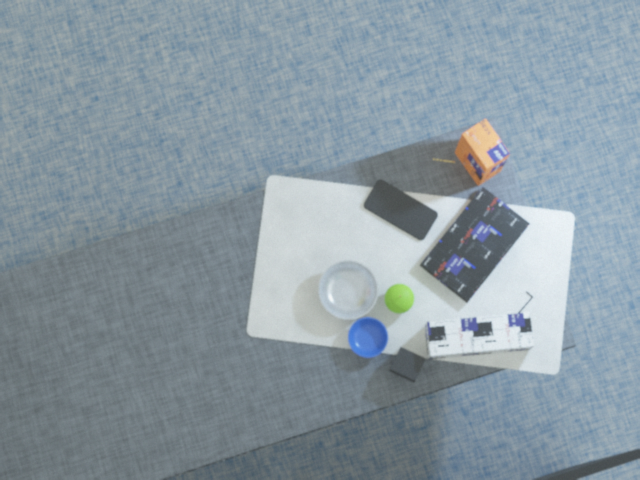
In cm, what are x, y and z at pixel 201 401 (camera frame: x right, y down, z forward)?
(-25.3, 34.4, 349.5)

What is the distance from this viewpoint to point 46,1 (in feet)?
14.05

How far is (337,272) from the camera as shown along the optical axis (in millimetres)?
3532

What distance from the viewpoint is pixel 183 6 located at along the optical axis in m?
4.28

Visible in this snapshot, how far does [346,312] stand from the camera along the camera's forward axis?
138.48 inches

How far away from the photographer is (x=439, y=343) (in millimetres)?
3448

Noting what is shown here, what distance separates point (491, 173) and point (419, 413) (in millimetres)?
822

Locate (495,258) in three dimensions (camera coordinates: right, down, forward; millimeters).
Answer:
(378, 40, 3528)

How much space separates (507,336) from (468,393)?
2.239 feet

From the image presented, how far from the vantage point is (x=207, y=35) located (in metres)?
4.27

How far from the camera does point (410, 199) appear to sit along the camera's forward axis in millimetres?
3566

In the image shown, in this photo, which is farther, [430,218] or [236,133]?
[236,133]

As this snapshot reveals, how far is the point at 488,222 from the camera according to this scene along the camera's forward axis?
139.46 inches

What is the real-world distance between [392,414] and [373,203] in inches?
29.35

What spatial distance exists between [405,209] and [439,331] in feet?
0.95

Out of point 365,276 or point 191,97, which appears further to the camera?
point 191,97
